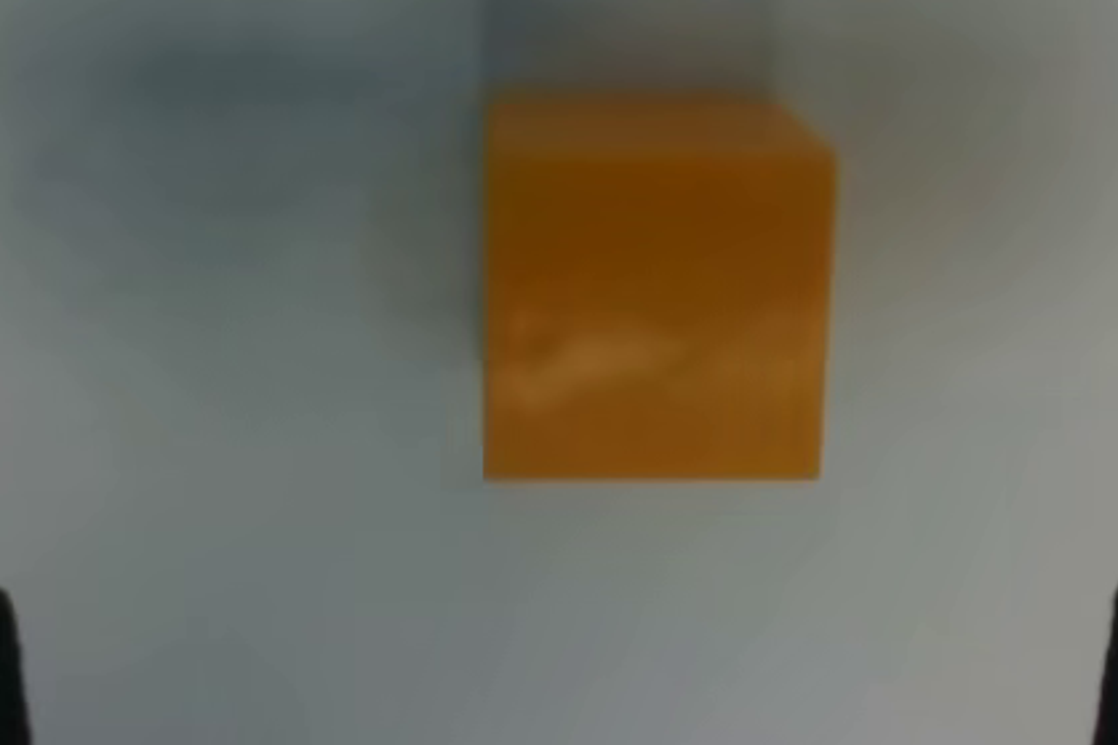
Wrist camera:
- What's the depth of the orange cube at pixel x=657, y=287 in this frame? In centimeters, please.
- 18.3 centimeters or so.
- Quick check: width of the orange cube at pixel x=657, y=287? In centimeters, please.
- Around 4.0 centimeters across.
